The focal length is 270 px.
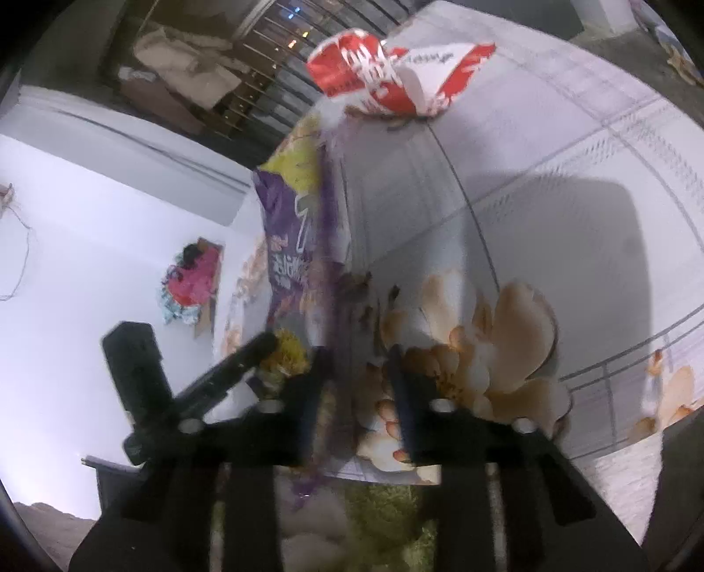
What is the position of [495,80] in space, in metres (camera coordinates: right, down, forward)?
(0.128, -0.197, 0.174)

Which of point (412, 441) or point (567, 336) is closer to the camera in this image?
point (412, 441)

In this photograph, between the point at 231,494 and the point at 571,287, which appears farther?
the point at 571,287

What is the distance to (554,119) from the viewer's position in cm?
12.8

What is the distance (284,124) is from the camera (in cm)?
211.4

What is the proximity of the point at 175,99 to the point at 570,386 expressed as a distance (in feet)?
7.56

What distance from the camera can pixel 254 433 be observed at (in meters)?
0.07

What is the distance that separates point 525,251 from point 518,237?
0.033ft

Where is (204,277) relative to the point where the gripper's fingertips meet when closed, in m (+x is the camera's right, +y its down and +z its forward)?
(-0.788, -0.097, 1.090)

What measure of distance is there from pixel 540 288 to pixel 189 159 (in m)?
1.55

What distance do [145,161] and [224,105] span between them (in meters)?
1.13

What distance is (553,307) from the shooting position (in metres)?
0.11

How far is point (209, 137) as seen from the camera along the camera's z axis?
159.3 centimetres

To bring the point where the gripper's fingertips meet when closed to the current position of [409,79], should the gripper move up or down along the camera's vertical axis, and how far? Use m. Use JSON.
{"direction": "up", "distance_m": 0.218}

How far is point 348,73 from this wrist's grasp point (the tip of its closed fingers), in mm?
272

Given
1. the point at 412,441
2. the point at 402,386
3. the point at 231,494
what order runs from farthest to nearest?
the point at 402,386
the point at 412,441
the point at 231,494

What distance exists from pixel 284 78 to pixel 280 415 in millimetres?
2516

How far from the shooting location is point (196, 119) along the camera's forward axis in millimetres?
1385

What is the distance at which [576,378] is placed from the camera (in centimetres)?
9.2

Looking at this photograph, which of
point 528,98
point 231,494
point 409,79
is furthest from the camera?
point 409,79

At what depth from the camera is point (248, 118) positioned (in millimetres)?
1965

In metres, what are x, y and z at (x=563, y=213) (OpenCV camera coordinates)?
(0.115, -0.043, 0.116)

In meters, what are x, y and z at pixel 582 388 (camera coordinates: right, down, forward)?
(0.105, 0.046, 0.088)

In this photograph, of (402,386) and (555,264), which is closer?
(402,386)

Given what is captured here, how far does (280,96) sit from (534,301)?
254.1 cm

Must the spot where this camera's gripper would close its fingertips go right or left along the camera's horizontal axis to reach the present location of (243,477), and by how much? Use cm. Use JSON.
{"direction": "left", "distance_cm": 2.8}

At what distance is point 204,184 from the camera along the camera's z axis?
3.922 ft
